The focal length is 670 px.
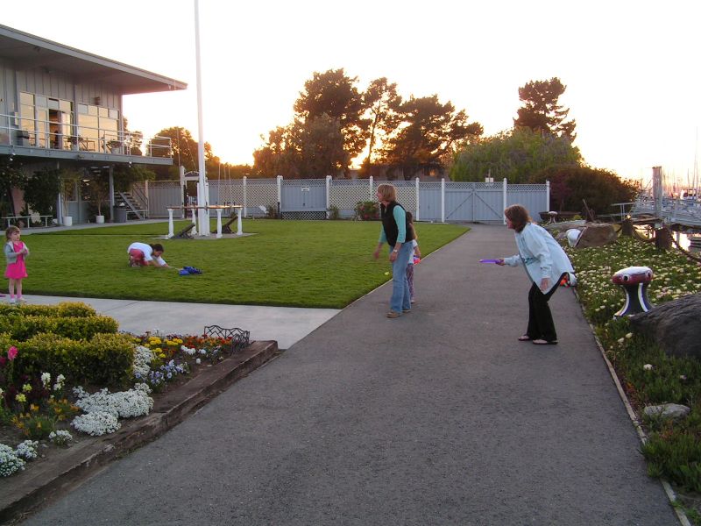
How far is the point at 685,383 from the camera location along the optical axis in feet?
17.1

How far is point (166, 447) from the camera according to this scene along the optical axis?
433 centimetres

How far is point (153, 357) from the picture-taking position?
5762 mm

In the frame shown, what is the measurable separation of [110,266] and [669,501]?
40.7ft

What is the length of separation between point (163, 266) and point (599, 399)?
33.0ft

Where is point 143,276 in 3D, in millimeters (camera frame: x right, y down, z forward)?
(-3794, 249, 12273)

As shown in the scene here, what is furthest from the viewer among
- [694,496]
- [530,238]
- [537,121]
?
[537,121]

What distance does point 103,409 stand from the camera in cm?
460

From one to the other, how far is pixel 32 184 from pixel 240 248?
15.6 meters

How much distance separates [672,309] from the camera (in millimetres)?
6266

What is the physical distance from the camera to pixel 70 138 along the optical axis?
31.1m

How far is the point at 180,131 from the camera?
71.4 m

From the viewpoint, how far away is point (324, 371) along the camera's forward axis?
20.0ft

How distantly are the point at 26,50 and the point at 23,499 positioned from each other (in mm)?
28813

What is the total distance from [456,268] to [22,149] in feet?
66.0

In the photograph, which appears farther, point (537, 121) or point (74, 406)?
point (537, 121)

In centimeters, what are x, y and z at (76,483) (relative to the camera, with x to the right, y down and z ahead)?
(-155, 125, 379)

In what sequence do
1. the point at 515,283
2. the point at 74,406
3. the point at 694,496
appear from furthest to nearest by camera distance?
the point at 515,283 > the point at 74,406 > the point at 694,496

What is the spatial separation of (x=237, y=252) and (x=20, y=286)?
24.5 feet

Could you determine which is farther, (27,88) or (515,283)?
(27,88)

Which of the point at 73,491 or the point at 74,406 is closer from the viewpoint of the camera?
the point at 73,491

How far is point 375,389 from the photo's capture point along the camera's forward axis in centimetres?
551

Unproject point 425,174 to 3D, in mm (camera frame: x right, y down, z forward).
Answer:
(7523, -8931, 67312)
